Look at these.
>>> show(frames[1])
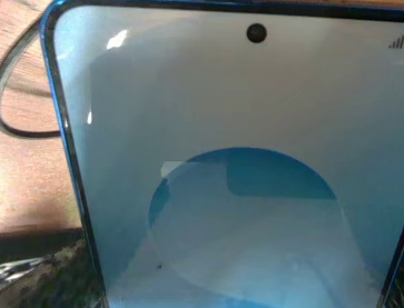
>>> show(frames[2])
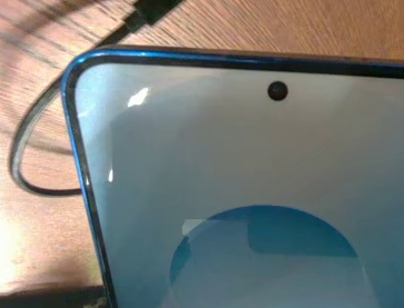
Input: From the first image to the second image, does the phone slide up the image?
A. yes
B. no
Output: B
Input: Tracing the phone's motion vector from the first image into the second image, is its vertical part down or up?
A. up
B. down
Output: B
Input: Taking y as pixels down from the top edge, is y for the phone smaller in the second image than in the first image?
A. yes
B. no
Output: B
